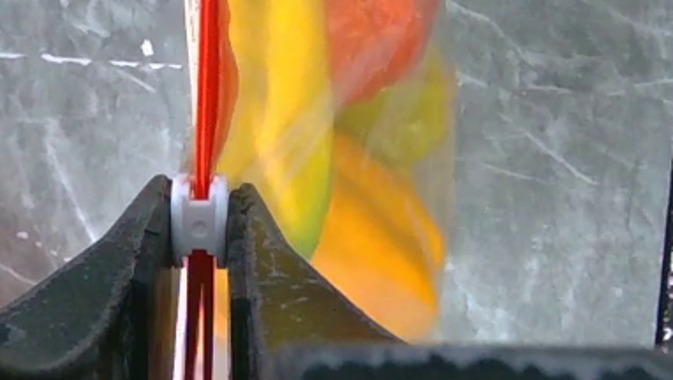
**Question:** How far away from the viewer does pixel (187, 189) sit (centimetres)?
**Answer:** ~13.0 centimetres

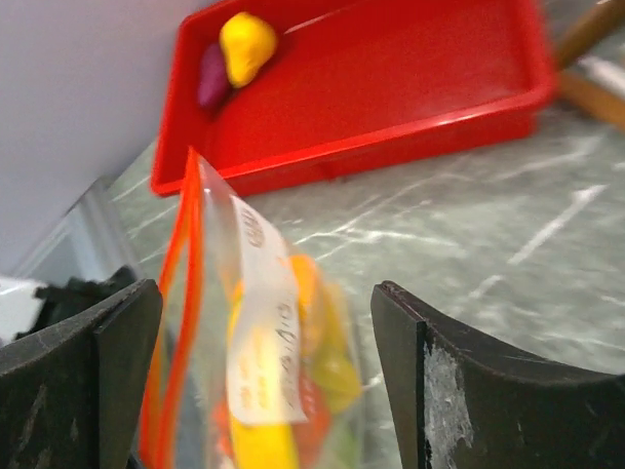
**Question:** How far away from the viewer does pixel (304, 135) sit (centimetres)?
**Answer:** ~55.4 centimetres

